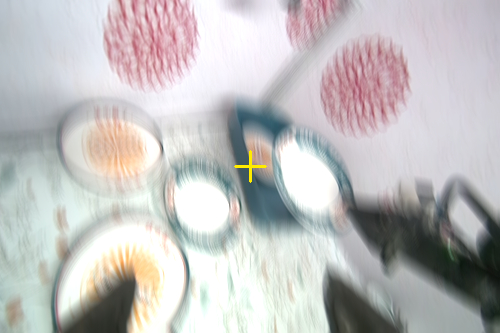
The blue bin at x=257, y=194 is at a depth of 17.8 inches.
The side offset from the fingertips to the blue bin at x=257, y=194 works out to 2.7 inches right.
